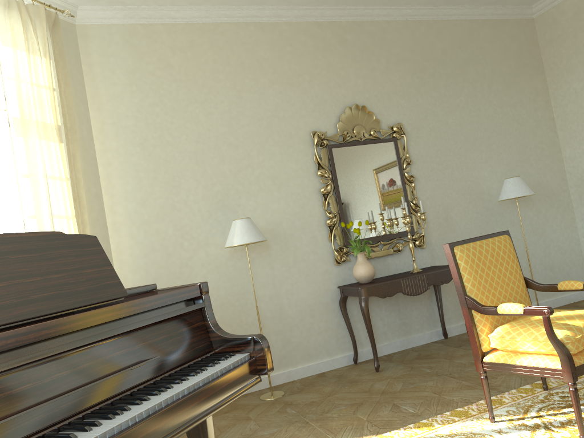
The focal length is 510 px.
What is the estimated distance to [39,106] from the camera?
3.74 m

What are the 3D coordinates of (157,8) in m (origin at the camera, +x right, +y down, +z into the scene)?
(-1.23, -1.92, 4.61)

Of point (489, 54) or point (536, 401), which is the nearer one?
point (536, 401)

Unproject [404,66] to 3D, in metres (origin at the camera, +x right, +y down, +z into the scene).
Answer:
(1.24, -1.68, 5.56)

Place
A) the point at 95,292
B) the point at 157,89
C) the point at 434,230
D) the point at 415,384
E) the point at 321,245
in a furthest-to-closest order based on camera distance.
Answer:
the point at 434,230 > the point at 321,245 > the point at 157,89 > the point at 415,384 > the point at 95,292

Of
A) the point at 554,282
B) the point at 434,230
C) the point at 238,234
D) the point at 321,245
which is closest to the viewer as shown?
the point at 238,234

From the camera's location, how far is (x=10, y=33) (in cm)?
366

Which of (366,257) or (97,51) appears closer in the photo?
(97,51)

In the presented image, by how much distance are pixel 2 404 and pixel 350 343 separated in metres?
3.99

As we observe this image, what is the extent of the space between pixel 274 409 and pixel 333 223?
1.86 metres

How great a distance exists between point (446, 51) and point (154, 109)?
336 cm

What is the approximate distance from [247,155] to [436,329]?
2.68 meters

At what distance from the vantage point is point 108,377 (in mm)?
1558

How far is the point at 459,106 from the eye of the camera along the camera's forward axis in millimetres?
5750

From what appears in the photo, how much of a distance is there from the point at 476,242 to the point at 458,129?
112 inches

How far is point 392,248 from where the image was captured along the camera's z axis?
524 centimetres

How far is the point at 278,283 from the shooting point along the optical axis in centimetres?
481

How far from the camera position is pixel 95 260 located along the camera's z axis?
1812 mm

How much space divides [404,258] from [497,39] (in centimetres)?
296

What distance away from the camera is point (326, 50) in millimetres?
5259

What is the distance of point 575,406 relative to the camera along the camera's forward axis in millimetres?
2553

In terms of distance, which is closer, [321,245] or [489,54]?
[321,245]

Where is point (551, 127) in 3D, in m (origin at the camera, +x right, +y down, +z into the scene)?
(3.18, -1.12, 6.19)
